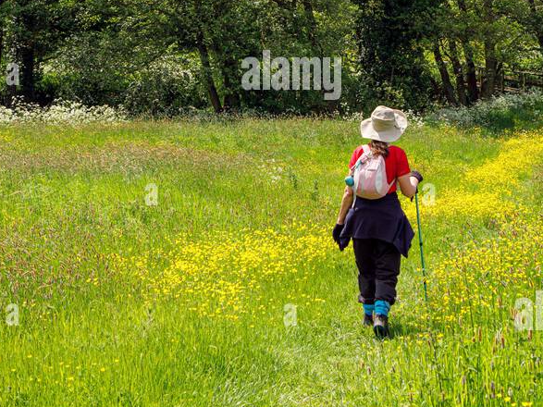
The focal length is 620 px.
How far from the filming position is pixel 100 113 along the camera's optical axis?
2389cm

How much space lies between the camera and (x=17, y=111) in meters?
24.2

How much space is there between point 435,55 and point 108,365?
27723 mm

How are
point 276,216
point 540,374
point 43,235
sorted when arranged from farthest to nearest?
point 276,216
point 43,235
point 540,374

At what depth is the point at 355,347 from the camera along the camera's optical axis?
663 centimetres

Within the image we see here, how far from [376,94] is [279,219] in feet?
58.7

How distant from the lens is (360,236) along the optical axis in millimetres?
7000

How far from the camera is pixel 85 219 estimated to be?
1026cm

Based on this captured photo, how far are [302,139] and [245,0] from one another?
11446mm

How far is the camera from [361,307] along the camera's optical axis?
25.4ft

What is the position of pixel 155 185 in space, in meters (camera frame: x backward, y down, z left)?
(-12.24, -0.39, 2.24)

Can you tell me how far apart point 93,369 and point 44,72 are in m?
31.0

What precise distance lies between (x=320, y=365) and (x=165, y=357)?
146cm

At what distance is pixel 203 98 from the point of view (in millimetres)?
31217

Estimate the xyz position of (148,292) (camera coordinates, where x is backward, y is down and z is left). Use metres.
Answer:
(-7.66, 1.02, 1.45)

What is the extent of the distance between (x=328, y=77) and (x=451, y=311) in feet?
75.2

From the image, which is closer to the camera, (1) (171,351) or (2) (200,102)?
(1) (171,351)

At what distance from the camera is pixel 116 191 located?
11.9 metres

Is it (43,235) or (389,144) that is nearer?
(389,144)

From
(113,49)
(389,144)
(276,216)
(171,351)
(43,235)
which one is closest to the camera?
(171,351)

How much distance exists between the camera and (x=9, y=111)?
23.0 metres

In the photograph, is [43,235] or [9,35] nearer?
[43,235]

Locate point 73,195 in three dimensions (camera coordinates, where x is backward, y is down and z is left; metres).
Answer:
(-11.45, -0.18, 3.56)
